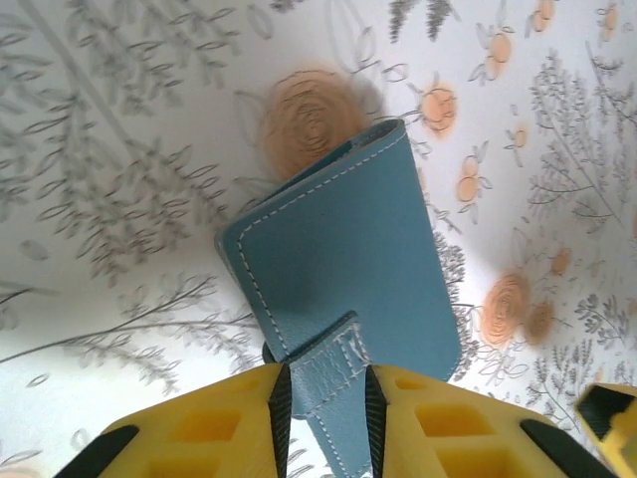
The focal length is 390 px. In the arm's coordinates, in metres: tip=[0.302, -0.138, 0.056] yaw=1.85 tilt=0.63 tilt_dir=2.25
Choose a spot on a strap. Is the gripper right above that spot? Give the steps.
Strap: at (333, 363)
Where the gripper would land: (298, 355)
Gap right in the picture ≈ 0.012 m
Gap up in the picture ≈ -0.006 m
Picture right, in the arm's axes = (cos(yaw), sin(yaw)) = (cos(1.85), sin(1.85)) = (-0.276, 0.961)
Picture up, in the arm's axes = (-sin(yaw), cos(yaw)) = (-0.961, -0.276)
Move = gap right × picture right + gap up × picture up = 0.012 × (-0.276, 0.961) + (-0.006) × (-0.961, -0.276) = (0.002, 0.013) m
New position = tip + move = (0.302, -0.138) + (0.002, 0.013) = (0.304, -0.125) m
Distance to move = √(0.002² + 0.013²) = 0.013 m
Lined up (within 0.02 m)? 0.013 < 0.02, so yes
